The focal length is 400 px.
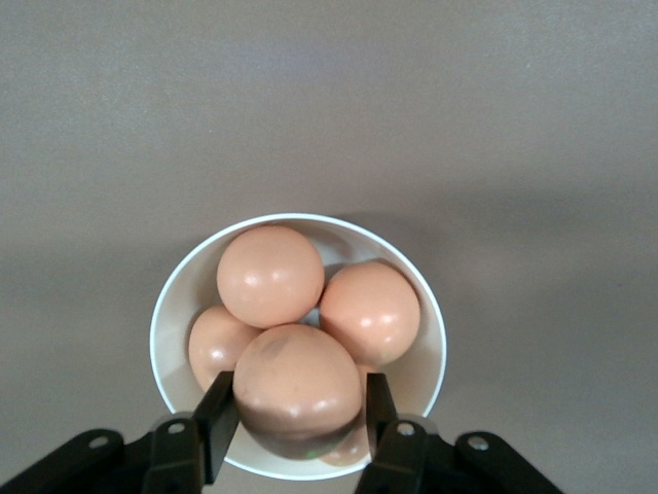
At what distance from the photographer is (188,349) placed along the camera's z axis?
17.3cm

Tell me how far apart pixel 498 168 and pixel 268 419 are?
0.146m

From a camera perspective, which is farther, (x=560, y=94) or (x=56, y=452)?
(x=560, y=94)

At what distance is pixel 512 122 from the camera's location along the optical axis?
17.9cm

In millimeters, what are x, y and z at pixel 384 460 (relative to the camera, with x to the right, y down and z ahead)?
(13, 52, 97)

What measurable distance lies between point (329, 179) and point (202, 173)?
0.059 m

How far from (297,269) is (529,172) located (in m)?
0.120

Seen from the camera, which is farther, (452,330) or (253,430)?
(452,330)

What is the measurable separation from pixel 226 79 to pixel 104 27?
5.6 centimetres

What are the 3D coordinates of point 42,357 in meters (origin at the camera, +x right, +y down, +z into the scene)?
(-0.154, 0.058, 0.210)

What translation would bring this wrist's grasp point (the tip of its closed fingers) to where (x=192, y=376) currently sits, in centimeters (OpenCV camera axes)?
(-5.1, -0.3, 1.3)

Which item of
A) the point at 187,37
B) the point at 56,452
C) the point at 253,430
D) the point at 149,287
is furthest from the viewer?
the point at 149,287

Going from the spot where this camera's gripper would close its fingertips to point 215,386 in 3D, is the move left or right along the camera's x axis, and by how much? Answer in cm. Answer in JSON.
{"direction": "left", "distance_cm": 3.1}

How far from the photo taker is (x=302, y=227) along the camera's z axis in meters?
0.172

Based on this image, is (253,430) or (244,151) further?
(244,151)

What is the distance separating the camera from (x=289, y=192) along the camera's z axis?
187mm

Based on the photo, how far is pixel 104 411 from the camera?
219 mm

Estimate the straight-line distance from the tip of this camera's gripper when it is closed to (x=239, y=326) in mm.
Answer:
39

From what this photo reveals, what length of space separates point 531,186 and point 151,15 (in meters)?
0.186

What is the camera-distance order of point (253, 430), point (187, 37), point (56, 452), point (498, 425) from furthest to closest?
point (498, 425), point (187, 37), point (253, 430), point (56, 452)

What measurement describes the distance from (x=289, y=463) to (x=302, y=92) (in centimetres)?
16.4

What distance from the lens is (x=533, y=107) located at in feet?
0.582

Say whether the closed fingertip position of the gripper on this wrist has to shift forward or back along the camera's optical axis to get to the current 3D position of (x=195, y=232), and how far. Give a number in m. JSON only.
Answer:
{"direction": "forward", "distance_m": 0.029}

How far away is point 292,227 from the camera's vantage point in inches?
6.52

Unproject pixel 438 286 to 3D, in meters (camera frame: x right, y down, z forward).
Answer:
(0.054, 0.019, 0.199)

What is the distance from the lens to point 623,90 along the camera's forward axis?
0.576 feet

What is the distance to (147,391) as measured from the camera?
21.5 centimetres
